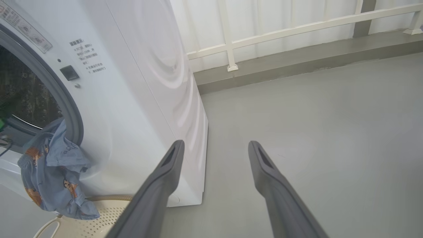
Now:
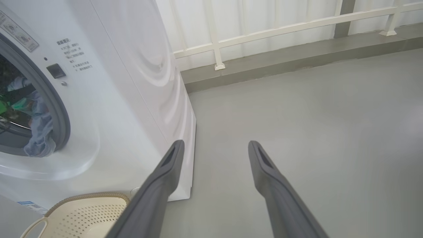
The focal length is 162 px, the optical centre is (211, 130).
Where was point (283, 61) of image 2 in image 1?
[299, 61]
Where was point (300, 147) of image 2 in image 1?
[319, 153]
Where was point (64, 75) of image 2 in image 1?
[77, 77]
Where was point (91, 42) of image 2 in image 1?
[104, 43]
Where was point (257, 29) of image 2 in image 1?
[271, 29]
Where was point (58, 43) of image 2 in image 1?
[71, 43]
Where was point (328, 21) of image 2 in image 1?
[348, 20]
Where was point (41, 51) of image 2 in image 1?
[54, 52]
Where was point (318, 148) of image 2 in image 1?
[339, 154]
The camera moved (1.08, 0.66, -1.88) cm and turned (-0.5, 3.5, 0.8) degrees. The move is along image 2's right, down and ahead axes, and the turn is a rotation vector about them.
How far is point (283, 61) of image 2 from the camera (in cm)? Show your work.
Same point in image 1: (299, 61)
Lens distortion: small
Without the rotation = (299, 61) rotated by (0.5, -3.5, -0.8) degrees = (286, 60)
Disparity in x = 286 - 283 = 3 px, too small to triangulate
Depth by eye ~ 103.2 cm
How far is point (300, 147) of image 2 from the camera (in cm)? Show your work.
Same point in image 1: (319, 153)
Lens distortion: small
Without the rotation = (319, 153) rotated by (0.5, -3.5, -0.8) degrees = (305, 149)
Disparity in x = 305 - 300 = 5 px, too small to triangulate
Depth by eye ~ 59.1 cm
